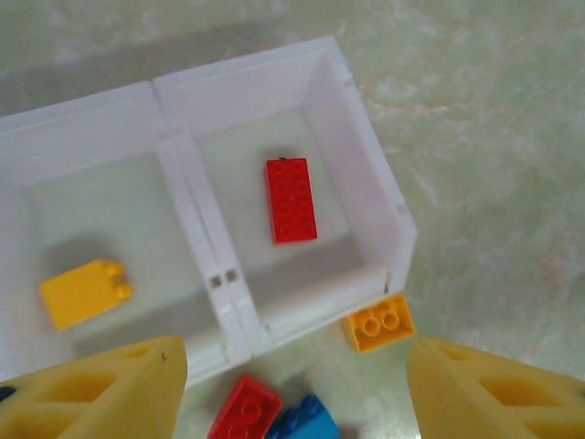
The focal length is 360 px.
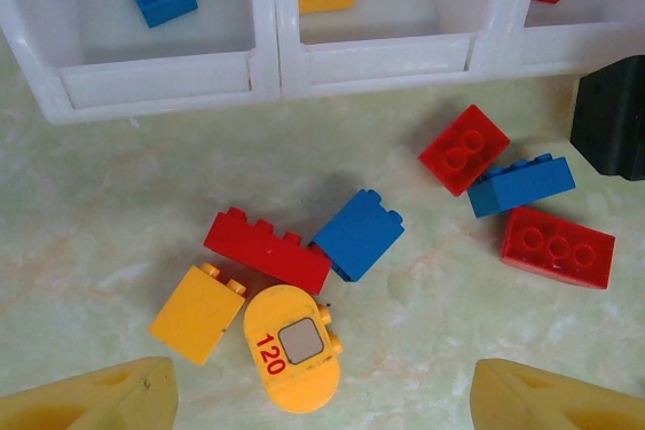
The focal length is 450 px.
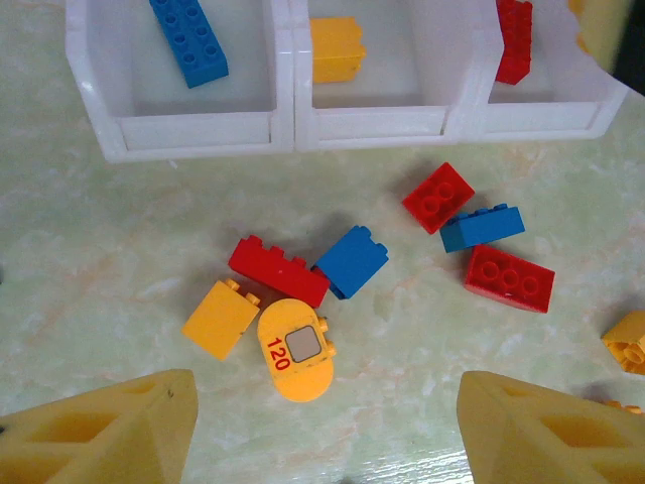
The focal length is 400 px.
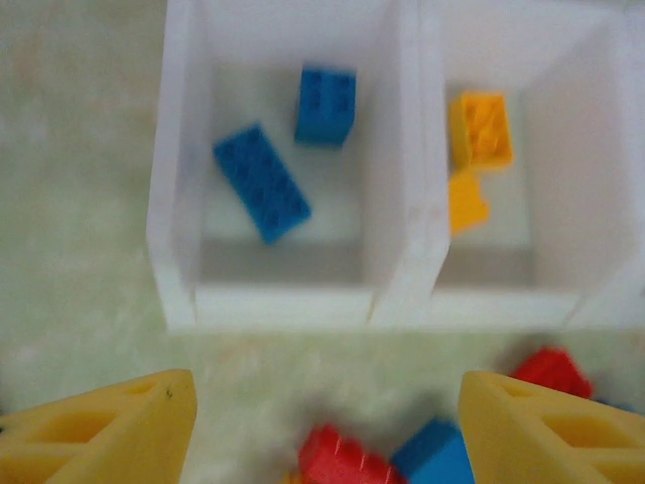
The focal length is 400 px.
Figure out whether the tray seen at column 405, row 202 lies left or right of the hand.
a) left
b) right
b
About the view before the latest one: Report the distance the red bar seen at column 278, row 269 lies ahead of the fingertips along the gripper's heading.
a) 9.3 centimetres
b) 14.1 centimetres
b
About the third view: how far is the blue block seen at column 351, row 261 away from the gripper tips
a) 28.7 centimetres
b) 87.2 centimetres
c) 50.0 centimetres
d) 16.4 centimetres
d
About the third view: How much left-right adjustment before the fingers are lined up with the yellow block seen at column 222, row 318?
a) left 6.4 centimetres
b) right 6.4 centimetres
a
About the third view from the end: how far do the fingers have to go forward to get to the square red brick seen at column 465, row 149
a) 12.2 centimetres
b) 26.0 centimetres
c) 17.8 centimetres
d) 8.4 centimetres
c
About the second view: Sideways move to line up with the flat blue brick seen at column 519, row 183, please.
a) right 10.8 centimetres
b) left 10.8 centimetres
a
